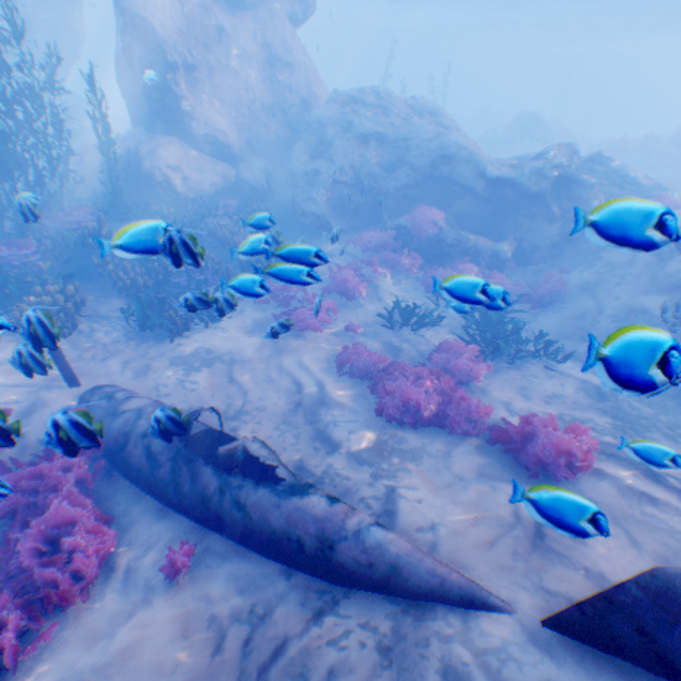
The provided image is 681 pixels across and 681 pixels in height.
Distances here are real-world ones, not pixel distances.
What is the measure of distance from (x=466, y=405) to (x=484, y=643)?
17.3ft

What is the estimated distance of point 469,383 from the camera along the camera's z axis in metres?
10.2

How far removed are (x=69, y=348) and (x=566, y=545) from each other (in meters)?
10.6

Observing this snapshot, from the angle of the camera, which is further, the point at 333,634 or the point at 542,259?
the point at 542,259

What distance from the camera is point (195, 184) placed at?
1830 centimetres

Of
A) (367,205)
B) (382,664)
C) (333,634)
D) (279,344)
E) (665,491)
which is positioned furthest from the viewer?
(367,205)

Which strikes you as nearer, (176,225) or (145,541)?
(145,541)

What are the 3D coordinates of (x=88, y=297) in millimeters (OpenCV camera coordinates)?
(-6553, -1153, 12534)

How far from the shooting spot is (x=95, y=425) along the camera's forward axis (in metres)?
4.93

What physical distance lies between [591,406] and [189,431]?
7606 mm

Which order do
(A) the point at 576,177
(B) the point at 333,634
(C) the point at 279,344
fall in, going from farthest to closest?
1. (A) the point at 576,177
2. (C) the point at 279,344
3. (B) the point at 333,634

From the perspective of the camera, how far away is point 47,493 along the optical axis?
6.74m

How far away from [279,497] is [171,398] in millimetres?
4501

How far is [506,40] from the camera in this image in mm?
66201

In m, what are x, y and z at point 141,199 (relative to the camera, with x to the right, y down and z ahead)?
(-7.45, -5.33, 17.80)

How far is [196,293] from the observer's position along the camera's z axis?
267 inches

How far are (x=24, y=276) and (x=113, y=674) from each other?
35.3ft

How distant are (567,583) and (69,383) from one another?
916 centimetres

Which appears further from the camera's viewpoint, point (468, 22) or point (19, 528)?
point (468, 22)

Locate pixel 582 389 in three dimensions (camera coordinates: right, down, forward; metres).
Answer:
(5.29, 1.05, 9.98)

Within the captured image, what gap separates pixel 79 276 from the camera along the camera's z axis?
513 inches

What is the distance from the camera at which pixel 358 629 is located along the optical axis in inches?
181

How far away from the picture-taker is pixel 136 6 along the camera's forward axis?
1626cm
